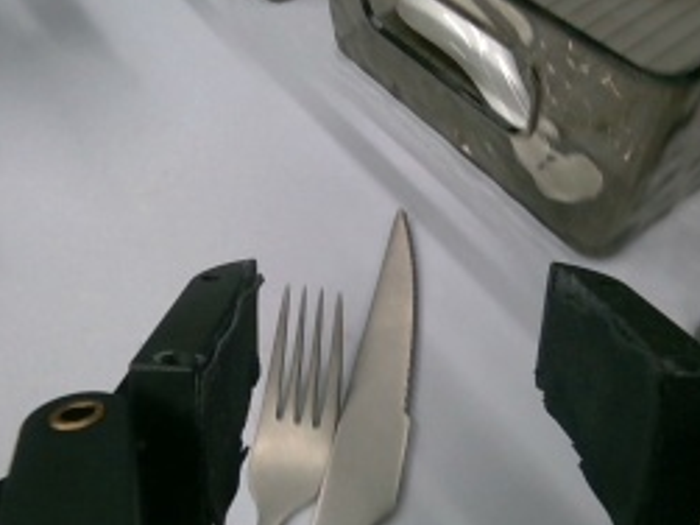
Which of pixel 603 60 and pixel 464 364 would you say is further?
pixel 464 364

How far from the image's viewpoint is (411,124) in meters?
0.233

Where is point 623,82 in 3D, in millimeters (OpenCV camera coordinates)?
(62, -41, 139)

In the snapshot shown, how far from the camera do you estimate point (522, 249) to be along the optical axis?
0.199 m

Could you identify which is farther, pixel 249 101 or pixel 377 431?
pixel 249 101

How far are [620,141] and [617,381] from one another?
0.094m

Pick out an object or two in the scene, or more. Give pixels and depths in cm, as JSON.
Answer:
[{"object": "fork", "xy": [299, 414], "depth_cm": 18.1}]

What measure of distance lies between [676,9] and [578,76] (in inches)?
5.36

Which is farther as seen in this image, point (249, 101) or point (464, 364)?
point (249, 101)

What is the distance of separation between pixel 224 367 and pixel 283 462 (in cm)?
10.7

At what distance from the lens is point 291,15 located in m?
0.277

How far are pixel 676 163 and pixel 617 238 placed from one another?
1.12 inches

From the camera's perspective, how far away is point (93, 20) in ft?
0.980

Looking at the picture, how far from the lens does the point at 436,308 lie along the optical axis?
0.193 metres

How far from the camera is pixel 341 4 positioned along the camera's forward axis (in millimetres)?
234

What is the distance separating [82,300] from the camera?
0.215 m

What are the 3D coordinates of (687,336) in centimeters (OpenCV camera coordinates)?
(4.2, 0.9, 7.6)

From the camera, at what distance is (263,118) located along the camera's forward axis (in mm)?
247
